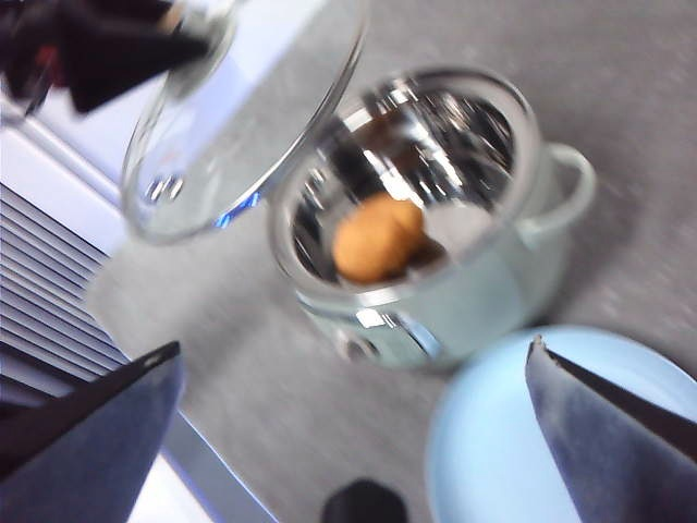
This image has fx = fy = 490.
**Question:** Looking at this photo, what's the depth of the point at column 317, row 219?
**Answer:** It's about 46.0 cm away.

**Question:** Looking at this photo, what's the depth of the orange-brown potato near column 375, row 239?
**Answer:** It's about 41.6 cm away.

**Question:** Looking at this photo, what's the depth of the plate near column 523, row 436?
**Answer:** It's about 37.1 cm away.

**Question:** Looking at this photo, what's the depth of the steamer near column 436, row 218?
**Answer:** It's about 50.5 cm away.

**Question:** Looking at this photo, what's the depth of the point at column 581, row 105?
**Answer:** It's about 52.4 cm away.

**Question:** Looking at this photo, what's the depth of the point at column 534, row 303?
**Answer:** It's about 38.7 cm away.

